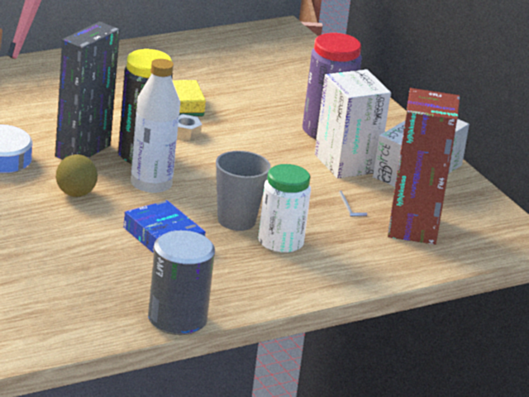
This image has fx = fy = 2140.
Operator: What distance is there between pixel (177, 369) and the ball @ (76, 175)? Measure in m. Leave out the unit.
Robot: 0.93
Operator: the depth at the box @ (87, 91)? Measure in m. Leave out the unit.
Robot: 2.91
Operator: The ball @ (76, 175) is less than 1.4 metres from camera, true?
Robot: no
